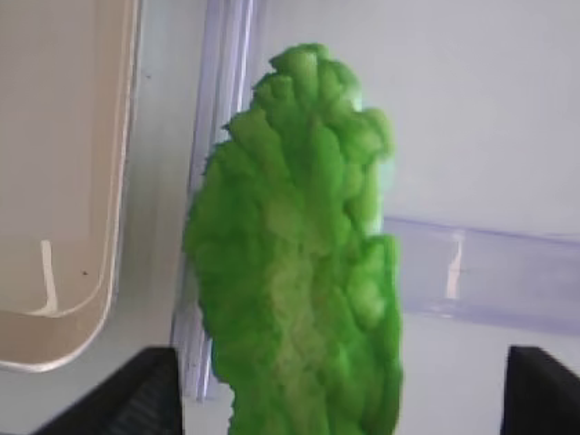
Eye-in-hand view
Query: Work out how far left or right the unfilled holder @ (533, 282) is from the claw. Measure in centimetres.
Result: Around 6.9 cm right.
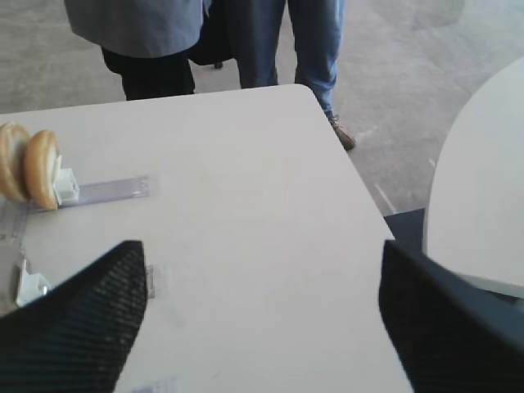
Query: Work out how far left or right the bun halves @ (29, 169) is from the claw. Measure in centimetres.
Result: Around 26.1 cm left.
